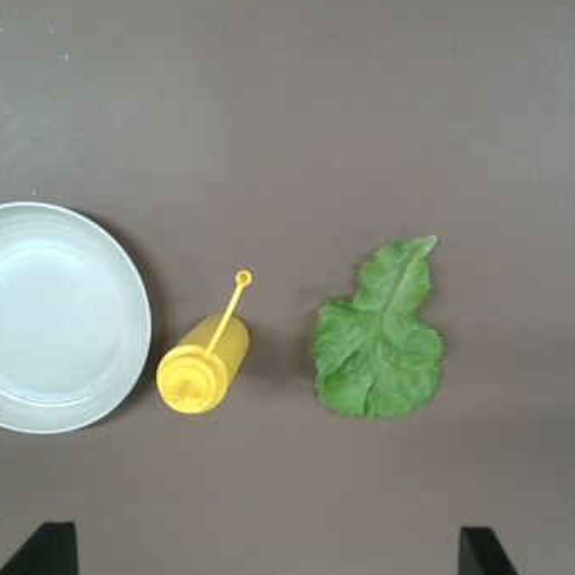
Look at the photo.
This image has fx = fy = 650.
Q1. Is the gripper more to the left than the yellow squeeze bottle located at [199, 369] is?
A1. no

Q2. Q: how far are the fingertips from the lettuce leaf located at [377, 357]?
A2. about 39.9 centimetres

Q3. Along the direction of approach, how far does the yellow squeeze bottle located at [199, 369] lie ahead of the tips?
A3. about 25.5 centimetres

